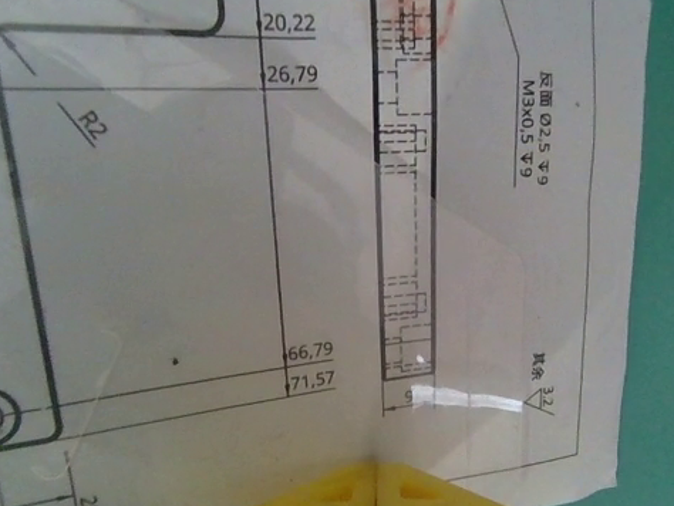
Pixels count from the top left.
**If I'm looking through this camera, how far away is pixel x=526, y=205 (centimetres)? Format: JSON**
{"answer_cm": 9.3}

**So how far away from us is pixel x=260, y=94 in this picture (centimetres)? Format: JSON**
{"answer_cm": 7.8}

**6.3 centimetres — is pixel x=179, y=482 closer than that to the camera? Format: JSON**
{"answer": false}

